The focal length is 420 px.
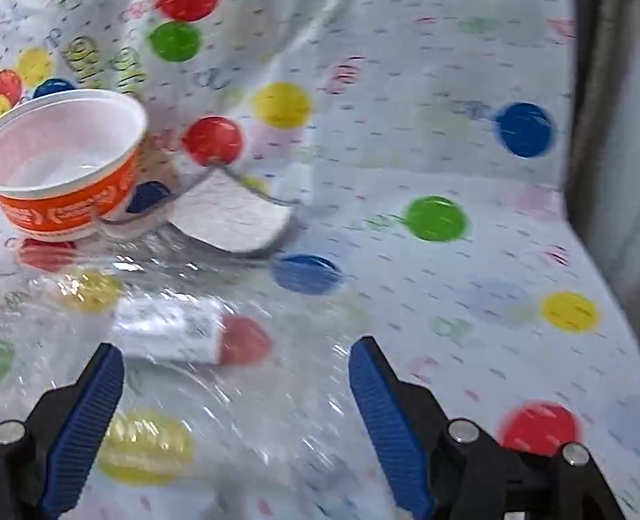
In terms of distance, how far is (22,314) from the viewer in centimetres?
22.1

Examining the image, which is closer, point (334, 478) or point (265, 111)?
point (334, 478)

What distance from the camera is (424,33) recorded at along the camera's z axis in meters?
0.288

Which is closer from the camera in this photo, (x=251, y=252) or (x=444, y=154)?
(x=251, y=252)

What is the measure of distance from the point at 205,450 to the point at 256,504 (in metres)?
0.036

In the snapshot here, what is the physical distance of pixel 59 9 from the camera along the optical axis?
261mm

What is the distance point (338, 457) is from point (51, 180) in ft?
1.099

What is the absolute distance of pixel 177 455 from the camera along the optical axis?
0.577 feet

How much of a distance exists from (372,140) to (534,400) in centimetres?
22.6

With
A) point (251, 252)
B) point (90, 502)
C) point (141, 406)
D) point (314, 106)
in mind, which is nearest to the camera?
point (90, 502)

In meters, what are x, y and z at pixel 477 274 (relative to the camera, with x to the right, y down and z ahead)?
(0.113, 0.011, 0.282)

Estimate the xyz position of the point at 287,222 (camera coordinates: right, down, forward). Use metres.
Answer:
(-0.025, -0.029, 0.319)

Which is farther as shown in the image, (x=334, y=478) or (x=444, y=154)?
(x=444, y=154)

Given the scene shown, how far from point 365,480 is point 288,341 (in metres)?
0.092

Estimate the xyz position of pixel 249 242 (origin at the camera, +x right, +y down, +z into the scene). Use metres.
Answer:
(-0.050, -0.012, 0.297)

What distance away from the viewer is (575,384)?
8.15 inches

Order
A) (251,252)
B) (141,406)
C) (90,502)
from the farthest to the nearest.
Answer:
1. (251,252)
2. (141,406)
3. (90,502)

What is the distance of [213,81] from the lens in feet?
1.034

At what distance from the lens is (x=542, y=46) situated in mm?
276

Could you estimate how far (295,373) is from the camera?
0.719 feet

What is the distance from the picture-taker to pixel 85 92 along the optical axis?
30.5cm

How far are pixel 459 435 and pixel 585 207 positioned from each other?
60.6cm

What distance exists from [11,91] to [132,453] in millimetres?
356
